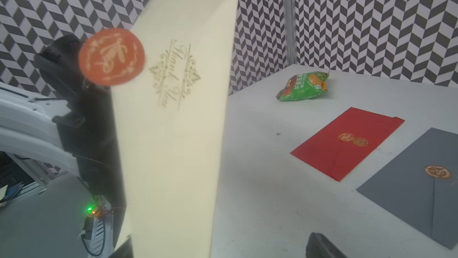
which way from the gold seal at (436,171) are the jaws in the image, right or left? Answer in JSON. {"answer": "left"}
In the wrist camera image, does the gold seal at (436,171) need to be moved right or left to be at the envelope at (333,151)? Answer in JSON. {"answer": "left"}
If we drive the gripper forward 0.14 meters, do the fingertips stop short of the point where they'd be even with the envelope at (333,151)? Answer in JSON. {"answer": true}
